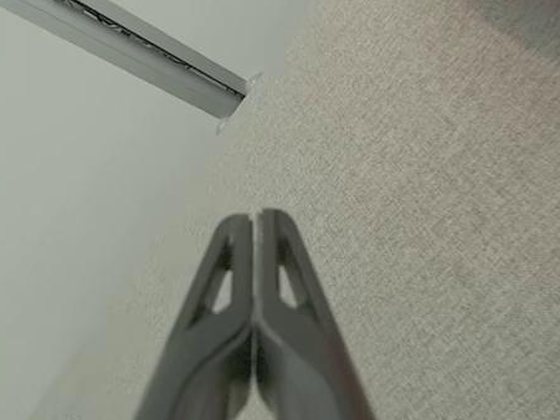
Operator: Camera distance of point 460,414?
Robot: 19.2 centimetres
Operator: What's the z-distance of point 430,346 from the camera?
Robot: 21.4 centimetres
Operator: how far point 456,177 from point 430,346
Robot: 6.8 centimetres
